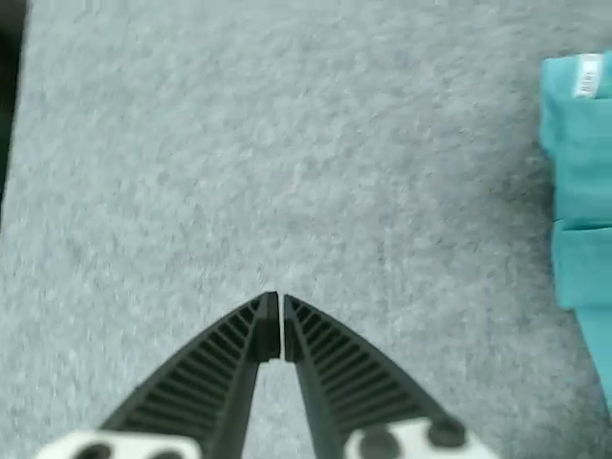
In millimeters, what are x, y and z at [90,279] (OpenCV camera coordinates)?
(-153, 40, 321)

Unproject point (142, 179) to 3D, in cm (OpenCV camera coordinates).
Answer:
(-11.3, -3.3, 31.7)

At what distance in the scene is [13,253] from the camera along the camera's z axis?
0.34m

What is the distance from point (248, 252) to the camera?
30.0cm

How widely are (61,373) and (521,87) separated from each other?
0.37 metres

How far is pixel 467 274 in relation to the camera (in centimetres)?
27.3

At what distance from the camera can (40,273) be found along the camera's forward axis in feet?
1.09

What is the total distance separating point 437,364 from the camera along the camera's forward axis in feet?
0.90

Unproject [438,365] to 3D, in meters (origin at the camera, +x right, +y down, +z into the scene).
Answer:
(0.088, 0.088, 0.273)

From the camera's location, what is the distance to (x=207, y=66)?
31.5 cm

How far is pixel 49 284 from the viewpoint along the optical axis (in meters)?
0.33

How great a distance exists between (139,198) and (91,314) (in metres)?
0.09

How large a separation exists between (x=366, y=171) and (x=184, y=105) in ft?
0.46

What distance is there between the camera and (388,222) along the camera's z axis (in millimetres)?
282

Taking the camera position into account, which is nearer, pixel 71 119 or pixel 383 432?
pixel 383 432

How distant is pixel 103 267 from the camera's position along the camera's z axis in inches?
12.58

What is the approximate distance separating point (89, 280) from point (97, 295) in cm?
1.2

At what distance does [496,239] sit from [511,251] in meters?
0.01

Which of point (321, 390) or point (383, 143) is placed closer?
point (321, 390)

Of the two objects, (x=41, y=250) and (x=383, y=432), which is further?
(x=41, y=250)

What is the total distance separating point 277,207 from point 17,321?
0.722ft
